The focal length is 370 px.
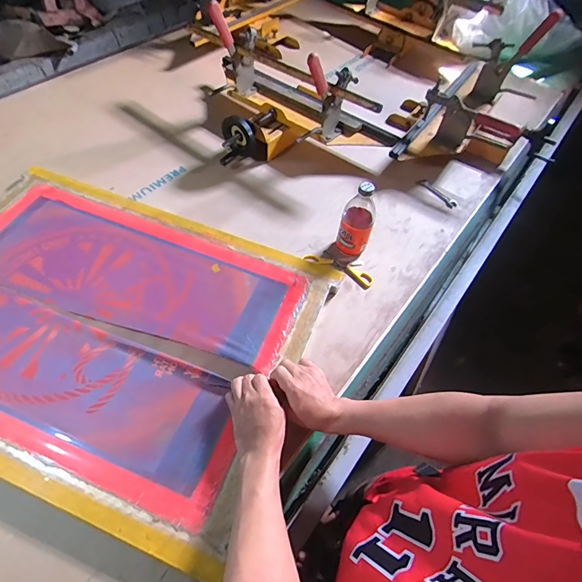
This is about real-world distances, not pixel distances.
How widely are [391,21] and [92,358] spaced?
144.2 centimetres

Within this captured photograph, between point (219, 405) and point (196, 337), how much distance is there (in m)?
0.132

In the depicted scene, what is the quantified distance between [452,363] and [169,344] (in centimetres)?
148.7

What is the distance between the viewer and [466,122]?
901 millimetres

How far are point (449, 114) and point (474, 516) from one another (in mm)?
895

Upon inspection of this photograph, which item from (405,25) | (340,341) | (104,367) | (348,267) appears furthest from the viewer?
(405,25)

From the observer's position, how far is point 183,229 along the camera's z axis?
2.535ft

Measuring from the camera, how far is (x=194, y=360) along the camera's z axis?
24.61 inches

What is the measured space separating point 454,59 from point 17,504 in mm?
1612

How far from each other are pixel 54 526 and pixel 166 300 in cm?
36.5

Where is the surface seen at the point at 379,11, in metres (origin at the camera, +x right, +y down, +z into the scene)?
(0.317, -1.003, 1.311)

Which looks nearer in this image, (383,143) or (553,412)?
(553,412)

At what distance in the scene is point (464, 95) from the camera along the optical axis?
3.552 ft

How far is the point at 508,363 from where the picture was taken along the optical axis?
181.7 cm

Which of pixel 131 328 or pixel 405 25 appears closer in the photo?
pixel 131 328

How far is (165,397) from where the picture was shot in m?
0.584

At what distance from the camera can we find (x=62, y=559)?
1.593 ft

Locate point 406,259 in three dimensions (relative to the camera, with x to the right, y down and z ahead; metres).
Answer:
(0.259, -0.071, 0.816)

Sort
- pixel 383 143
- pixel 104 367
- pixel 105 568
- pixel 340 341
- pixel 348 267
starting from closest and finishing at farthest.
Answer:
pixel 105 568
pixel 104 367
pixel 340 341
pixel 348 267
pixel 383 143

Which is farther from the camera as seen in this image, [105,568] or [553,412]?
[105,568]

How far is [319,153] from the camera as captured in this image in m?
0.992

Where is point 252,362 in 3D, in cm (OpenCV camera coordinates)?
(-6.6, 12.2, 62.5)

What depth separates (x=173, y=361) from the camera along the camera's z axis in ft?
2.000
